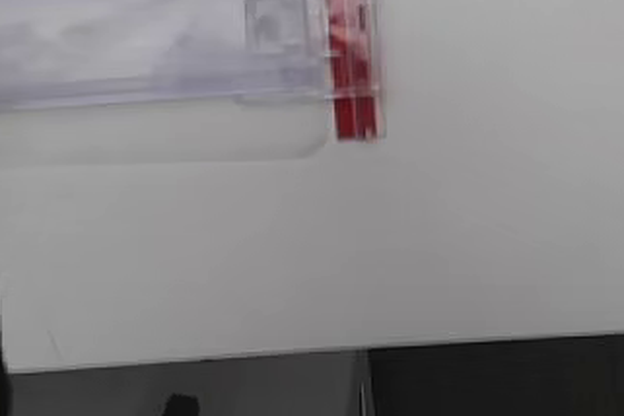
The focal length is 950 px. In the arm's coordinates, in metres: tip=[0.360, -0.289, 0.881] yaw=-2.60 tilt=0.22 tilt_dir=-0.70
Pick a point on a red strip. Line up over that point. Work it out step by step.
Red strip: pixel (352, 69)
Spot straight below the gripper: (360, 132)
Error right in the picture ≈ -0.002 m
Error up in the picture ≈ 0.015 m
Picture right, in the arm's axes = (cos(yaw), sin(yaw)) = (cos(-2.60), sin(-2.60)) = (-0.857, -0.516)
Picture up, in the arm's axes = (-sin(yaw), cos(yaw)) = (0.516, -0.857)
Move = error right × picture right + error up × picture up = -0.002 × (-0.857, -0.516) + 0.015 × (0.516, -0.857) = (0.009, -0.012) m
Goal = tip + move = (0.360, -0.289) + (0.009, -0.012) = (0.369, -0.301) m
Length of the move = √(0.009² + (-0.012)²) = 0.015 m
Lined up to begin with (within 0.02 m)? 0.015 < 0.02, so yes
